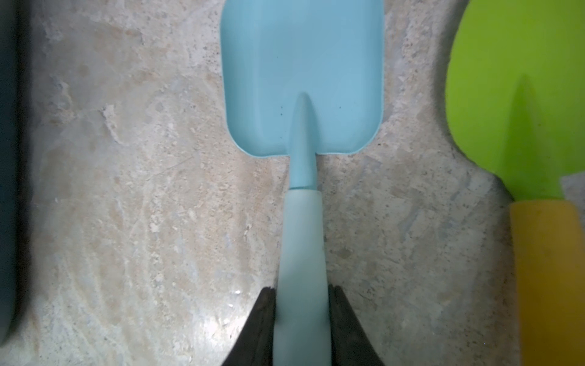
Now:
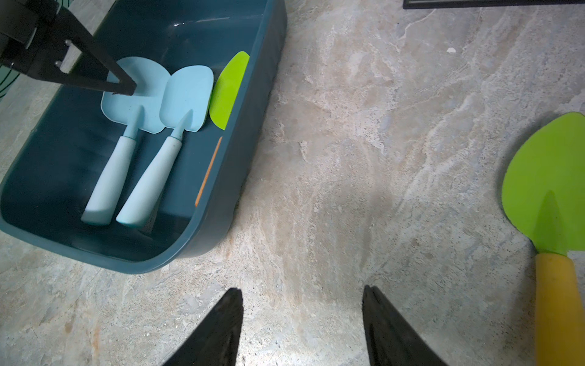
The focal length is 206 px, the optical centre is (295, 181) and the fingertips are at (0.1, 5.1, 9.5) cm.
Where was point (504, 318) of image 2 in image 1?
[469, 320]
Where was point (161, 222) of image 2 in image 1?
out of view
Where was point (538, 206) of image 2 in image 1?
[507, 113]
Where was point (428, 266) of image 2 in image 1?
[345, 272]
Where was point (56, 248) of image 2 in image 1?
out of view
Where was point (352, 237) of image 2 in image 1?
[221, 258]
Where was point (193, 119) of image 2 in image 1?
out of view
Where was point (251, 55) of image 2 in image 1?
out of view
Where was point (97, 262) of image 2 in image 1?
out of view
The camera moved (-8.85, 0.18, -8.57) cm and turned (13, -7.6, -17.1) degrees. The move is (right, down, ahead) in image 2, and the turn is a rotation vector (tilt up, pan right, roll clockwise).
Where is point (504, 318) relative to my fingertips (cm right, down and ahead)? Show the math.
In image 1: (469, 320)
Lens distortion: small
Corrected for the turn = (469, 320) rotated by (-13, 7.6, 17.1) degrees = (500, 509)
Shift in y = 509 - 318 = 191 px
Pixels from centre = 509 - 181 = 328 px
Depth = (focal length · move down - pixels from centre · move ahead) / shift = (206 · 0.18 - 328 · (-8.57)) / 191 = (37.08 - (-2810.96)) / 191 = 2848.04 / 191 = 14.9 cm
Right of the camera ≈ 15.2 cm
Down from the camera ≈ 9.3 cm
Offset = (right, down, depth) - fingertips = (15.2, 9.3, 14.9) - (0.1, 5.1, 9.5) = (15.1, 4.2, 5.4) cm
Between the fingers? no
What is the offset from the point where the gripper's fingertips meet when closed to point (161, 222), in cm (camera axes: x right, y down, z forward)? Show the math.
In image 1: out of view, so can't triangulate
Depth by eye ≈ 22.9 cm
Right of the camera ≈ -15.0 cm
Down from the camera ≈ 4.3 cm
Offset = (right, down, depth) - fingertips = (-15.0, 4.3, 22.9) - (0.1, 5.1, 9.5) = (-15.1, -0.8, 13.4) cm
Between the fingers? no
